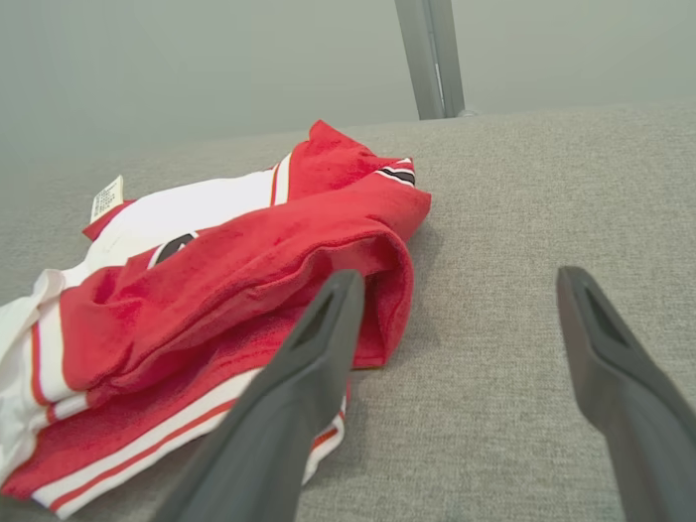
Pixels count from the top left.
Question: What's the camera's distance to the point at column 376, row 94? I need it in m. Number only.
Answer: 0.730

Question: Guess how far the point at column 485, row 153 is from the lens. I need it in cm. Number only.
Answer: 32.7

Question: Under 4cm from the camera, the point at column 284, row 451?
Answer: no

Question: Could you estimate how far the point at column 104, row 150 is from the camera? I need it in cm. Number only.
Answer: 95.8

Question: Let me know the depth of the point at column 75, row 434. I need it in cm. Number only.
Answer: 20.9

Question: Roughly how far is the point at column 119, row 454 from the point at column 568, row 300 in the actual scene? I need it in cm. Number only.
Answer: 17.5

